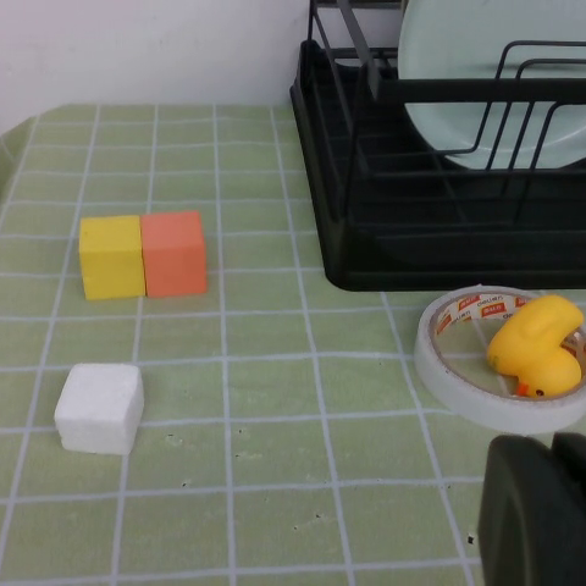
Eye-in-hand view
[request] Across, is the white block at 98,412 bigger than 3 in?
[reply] no
